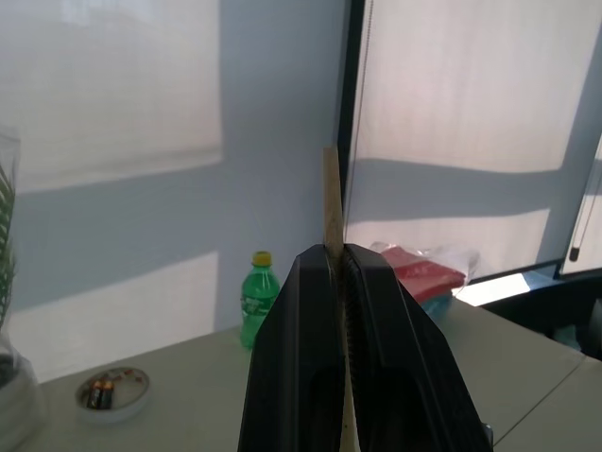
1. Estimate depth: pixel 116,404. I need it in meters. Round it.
Looks like 0.44 m.
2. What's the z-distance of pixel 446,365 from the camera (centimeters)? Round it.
Estimated at 6 cm.
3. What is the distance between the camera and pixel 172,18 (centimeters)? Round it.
It's roughly 64 cm from the lens.
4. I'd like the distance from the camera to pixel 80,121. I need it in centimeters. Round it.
60 cm from the camera.
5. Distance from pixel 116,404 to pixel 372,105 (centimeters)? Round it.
~80 cm
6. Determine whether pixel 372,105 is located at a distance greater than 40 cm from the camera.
yes
